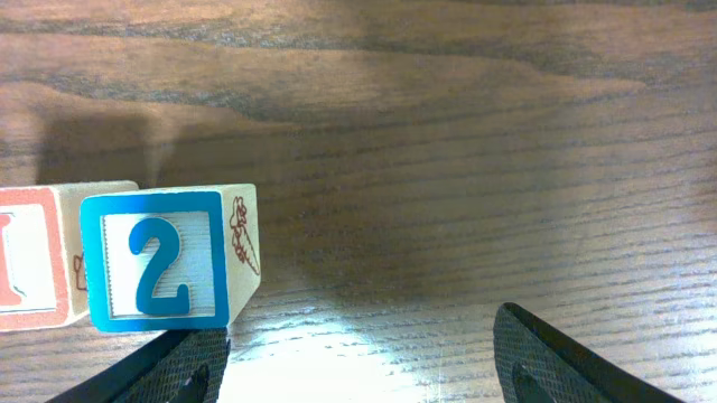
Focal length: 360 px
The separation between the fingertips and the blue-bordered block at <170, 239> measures 51 millimeters.
